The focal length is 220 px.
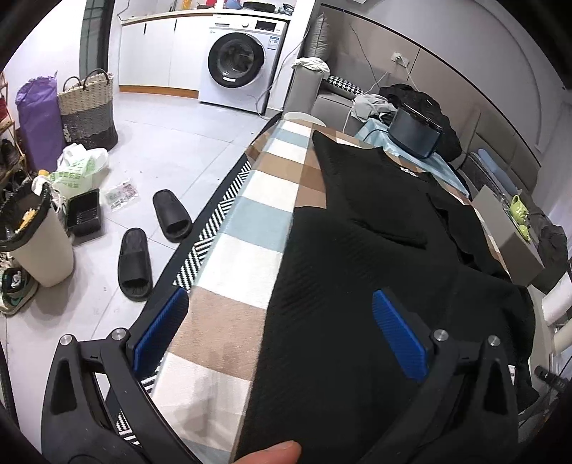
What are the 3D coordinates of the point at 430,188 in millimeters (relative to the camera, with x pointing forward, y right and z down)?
(481, 414, -92)

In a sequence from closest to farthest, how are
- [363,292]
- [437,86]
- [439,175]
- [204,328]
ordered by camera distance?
[204,328] < [363,292] < [439,175] < [437,86]

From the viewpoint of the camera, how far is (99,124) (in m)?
0.95

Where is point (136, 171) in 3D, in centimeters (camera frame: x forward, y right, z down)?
(104.4, -80.3, -29.6)

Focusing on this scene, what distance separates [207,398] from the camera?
0.13 m

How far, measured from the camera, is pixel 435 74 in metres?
1.74

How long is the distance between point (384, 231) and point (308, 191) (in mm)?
136

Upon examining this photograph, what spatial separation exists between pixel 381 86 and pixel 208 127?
1995 millimetres

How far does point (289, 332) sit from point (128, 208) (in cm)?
99.7

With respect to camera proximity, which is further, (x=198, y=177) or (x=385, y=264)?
(x=198, y=177)

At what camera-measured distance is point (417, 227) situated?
0.33 metres

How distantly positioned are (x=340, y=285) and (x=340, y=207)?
0.446 feet

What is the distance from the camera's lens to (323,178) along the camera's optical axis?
15.14 inches

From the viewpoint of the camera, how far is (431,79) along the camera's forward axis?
5.920ft

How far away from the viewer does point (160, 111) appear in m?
1.66

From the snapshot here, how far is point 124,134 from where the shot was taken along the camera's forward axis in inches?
51.03

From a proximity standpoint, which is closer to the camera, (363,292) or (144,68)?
(363,292)

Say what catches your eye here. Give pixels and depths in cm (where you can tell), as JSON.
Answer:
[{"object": "black knit garment", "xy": [375, 271], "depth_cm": 22.8}, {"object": "woven basket", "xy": [88, 107]}, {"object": "bin", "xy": [36, 239]}, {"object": "washing machine", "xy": [240, 61], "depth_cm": 163.5}]
